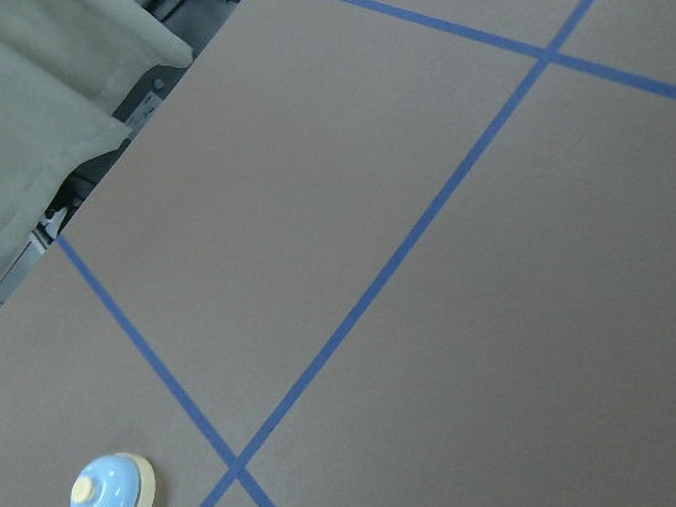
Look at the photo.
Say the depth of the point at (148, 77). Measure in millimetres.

1366 millimetres

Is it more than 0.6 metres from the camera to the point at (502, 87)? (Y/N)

N

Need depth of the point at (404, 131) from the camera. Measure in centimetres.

49 centimetres

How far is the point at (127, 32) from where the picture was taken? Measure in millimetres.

1153 millimetres

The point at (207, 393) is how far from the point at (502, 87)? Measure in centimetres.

35 centimetres

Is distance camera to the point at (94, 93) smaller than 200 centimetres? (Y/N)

Y

